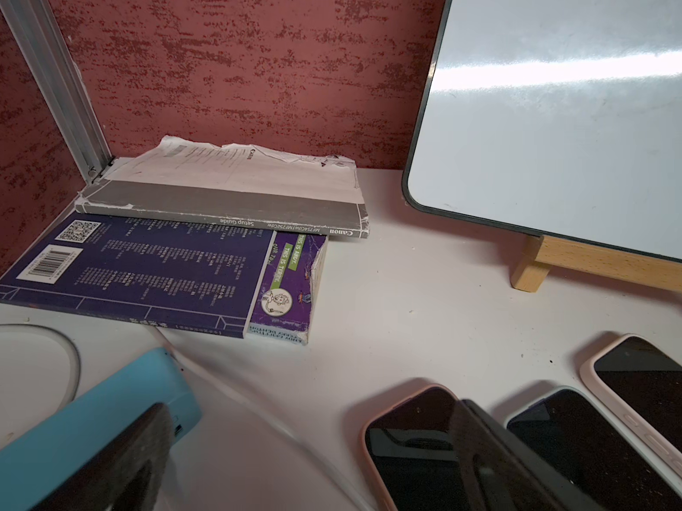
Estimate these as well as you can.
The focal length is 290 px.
### Side offset from my fingertips to the phone located at (642, 369) (inches)?
9.6 to the right

### Determine the axial distance between the fingertips and the wooden stand located at (546, 250). Use inches. Digits only.
5.6

### how far in front of the tool tip is the phone located at (642, 369), along the approach
Use inches. Digits only.
3.6

